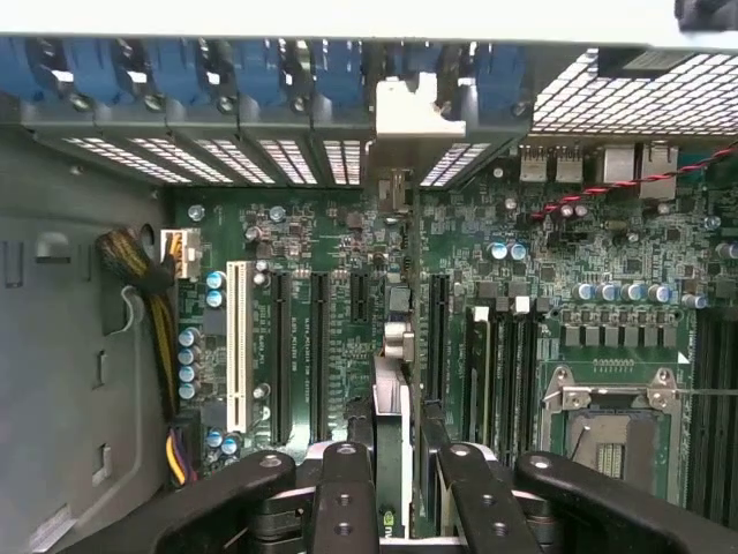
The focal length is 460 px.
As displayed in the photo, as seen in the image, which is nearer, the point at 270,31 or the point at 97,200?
the point at 270,31

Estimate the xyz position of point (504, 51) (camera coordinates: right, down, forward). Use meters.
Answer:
(0.033, -0.056, 0.109)

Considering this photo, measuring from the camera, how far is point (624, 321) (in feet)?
0.786

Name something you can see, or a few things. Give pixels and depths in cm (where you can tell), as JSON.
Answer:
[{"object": "gpu", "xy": [392, 345]}, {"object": "empty CPU socket", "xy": [611, 427], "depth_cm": 24.0}, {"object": "green motherboard", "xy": [577, 242], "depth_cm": 23.7}]

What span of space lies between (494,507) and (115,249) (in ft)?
0.504

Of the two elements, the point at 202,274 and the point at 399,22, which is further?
the point at 202,274

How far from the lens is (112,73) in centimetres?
11.2

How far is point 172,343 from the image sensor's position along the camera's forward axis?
0.229 meters

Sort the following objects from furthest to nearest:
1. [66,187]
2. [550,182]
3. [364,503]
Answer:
[550,182] > [66,187] > [364,503]

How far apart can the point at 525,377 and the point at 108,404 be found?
0.197 meters

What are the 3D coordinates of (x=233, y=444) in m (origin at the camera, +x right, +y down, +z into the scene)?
(-0.070, 0.084, 0.234)

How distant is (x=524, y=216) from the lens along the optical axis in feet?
0.751

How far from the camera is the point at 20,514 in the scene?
140 millimetres

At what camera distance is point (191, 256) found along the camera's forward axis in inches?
8.51

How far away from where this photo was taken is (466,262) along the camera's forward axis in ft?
0.780

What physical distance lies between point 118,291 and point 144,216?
42 mm

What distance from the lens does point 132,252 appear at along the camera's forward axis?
0.168 metres
